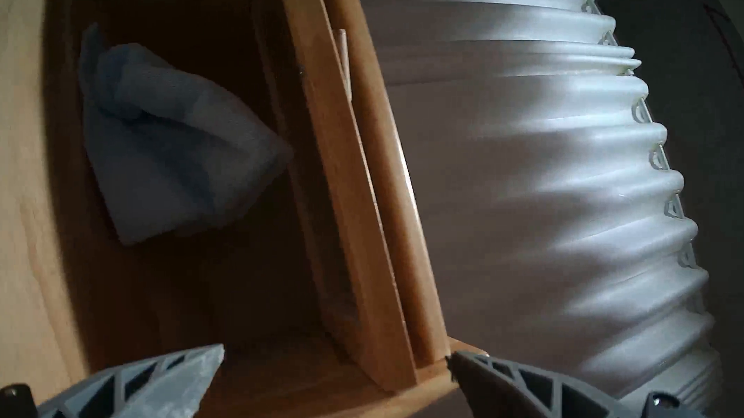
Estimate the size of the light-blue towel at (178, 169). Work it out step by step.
Actual size ≈ 15.7 cm
Opposite edges: (78, 79), (234, 220)
Size in the image = √((234 - 78)² + (220 - 79)²) = 210 px
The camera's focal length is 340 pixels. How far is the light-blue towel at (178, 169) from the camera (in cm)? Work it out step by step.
Distance = focal length · actual size / size in the image = 340 · 15.7 / 210 = 25.4 cm
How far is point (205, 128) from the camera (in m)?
0.238
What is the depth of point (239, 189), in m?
0.258
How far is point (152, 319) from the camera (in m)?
0.274
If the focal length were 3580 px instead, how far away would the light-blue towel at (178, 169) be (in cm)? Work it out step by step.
Distance = focal length · actual size / size in the image = 3580 · 15.7 / 210 = 267.6 cm
